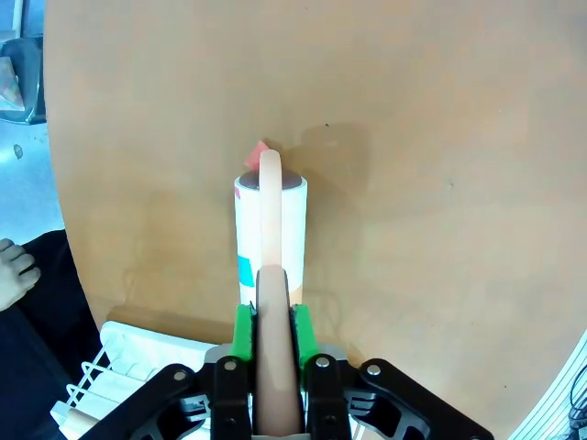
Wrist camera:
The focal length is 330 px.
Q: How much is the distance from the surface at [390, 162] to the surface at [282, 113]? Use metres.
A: 0.086 metres
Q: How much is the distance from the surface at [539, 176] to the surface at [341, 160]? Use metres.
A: 0.161 metres
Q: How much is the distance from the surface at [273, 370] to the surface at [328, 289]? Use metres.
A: 0.189 metres
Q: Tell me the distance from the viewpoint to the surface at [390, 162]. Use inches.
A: 9.1 inches
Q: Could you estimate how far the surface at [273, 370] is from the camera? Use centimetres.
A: 10.4 centimetres
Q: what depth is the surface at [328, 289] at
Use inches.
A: 11.4 inches
